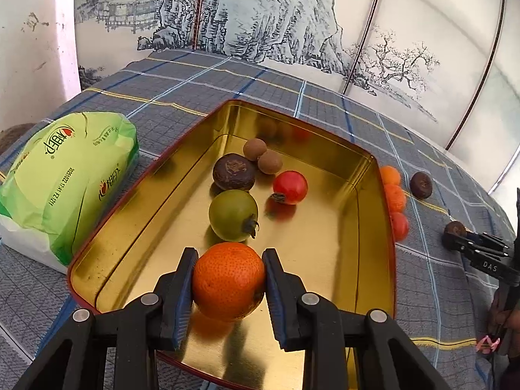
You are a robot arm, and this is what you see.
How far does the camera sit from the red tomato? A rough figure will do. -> 19 cm
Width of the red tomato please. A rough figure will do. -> 3 cm
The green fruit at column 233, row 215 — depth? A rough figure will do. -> 15 cm
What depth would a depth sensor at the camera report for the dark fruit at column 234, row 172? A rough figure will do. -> 20 cm
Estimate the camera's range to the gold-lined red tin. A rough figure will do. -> 18 cm
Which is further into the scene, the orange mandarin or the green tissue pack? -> the green tissue pack
